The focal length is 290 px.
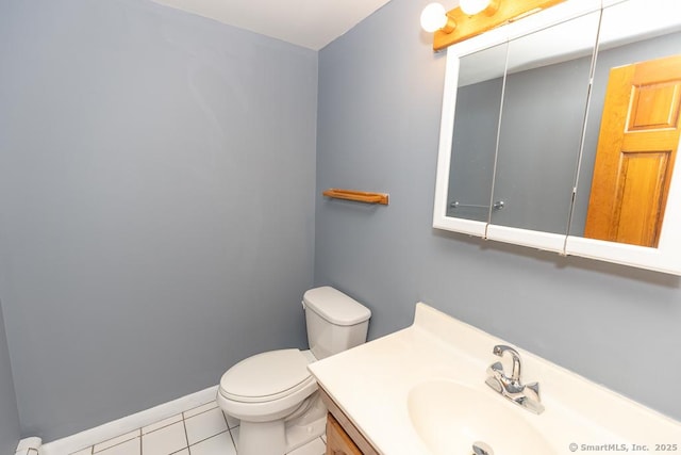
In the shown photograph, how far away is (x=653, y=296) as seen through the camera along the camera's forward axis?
67 centimetres

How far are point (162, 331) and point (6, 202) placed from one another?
0.87 metres

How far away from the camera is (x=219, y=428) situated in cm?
159

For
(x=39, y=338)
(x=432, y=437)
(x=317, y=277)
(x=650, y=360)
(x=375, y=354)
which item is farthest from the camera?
(x=317, y=277)

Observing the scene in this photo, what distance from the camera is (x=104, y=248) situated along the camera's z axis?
4.55ft

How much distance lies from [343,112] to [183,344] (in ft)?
5.22

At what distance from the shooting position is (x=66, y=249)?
4.30ft

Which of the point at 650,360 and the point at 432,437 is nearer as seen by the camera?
the point at 650,360

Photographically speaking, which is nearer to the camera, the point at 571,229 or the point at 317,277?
the point at 571,229

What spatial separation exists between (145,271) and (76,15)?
115 cm

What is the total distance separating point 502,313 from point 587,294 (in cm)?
25

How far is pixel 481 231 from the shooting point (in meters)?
0.95

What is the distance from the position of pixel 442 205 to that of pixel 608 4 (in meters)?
0.64

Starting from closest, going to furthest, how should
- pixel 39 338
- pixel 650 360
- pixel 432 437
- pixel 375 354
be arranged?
pixel 650 360 → pixel 432 437 → pixel 375 354 → pixel 39 338

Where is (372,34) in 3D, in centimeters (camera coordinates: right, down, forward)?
(15, -92, 138)

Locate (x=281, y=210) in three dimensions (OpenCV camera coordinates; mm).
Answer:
(-375, -108, 1836)

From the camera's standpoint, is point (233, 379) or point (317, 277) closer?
point (233, 379)

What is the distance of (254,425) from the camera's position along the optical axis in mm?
1345

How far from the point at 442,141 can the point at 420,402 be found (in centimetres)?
87

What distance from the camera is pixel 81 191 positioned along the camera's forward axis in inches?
51.6

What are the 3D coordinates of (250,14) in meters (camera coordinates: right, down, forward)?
(-0.44, -1.05, 1.42)

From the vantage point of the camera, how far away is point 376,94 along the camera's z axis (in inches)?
54.0

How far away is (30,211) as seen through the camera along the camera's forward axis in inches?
48.4
